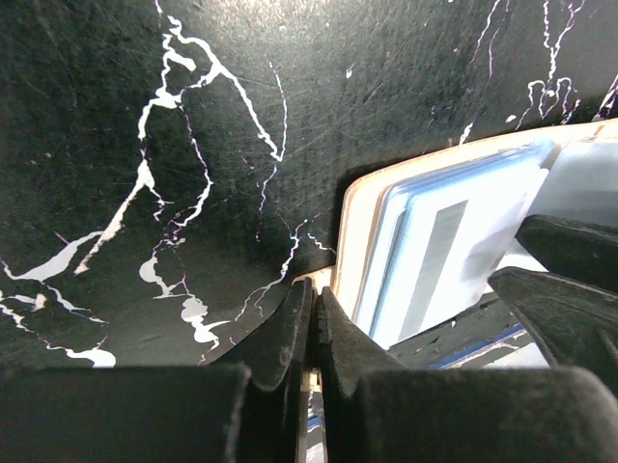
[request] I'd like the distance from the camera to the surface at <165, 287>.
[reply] 12.3 cm
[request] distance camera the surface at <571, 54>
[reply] 12.5 cm
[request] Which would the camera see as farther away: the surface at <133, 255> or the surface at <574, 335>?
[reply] the surface at <574, 335>
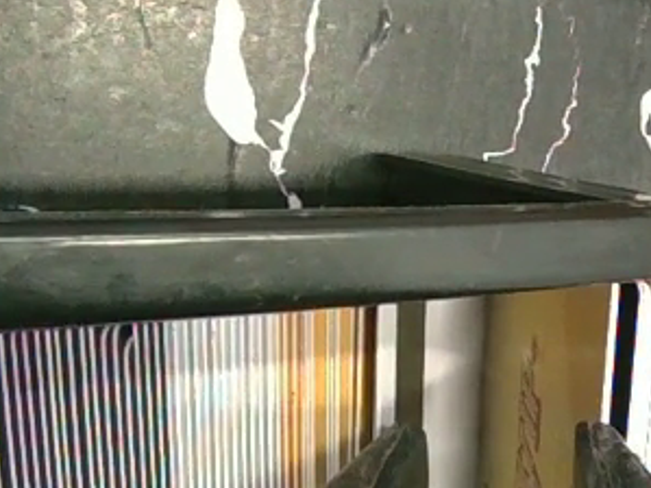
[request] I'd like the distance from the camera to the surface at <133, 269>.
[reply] 9.4 cm
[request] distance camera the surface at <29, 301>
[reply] 9.1 cm
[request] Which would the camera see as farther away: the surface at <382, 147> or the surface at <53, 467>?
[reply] the surface at <382, 147>
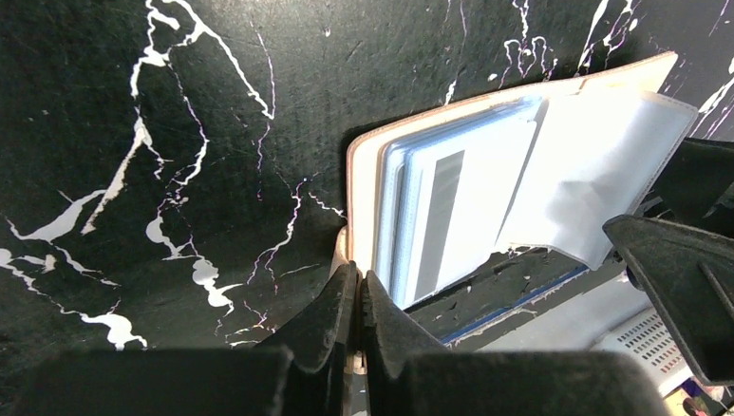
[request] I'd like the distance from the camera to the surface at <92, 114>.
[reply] 9.0 cm
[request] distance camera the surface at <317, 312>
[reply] 9.5 cm
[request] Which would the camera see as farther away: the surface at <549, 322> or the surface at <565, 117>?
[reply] the surface at <549, 322>
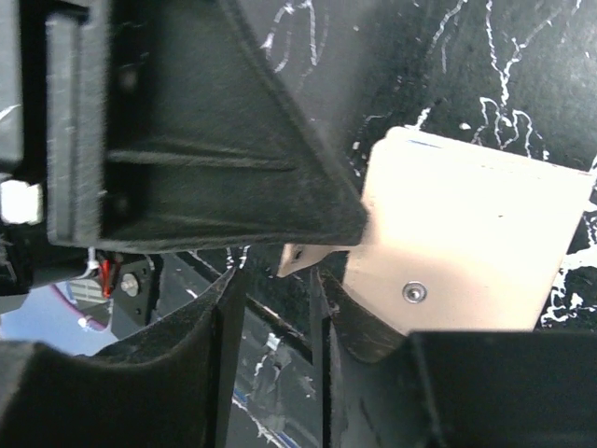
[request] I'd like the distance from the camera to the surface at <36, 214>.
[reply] 8.5 cm
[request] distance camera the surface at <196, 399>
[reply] 8.6 cm
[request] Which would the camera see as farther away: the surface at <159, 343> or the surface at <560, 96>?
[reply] the surface at <560, 96>
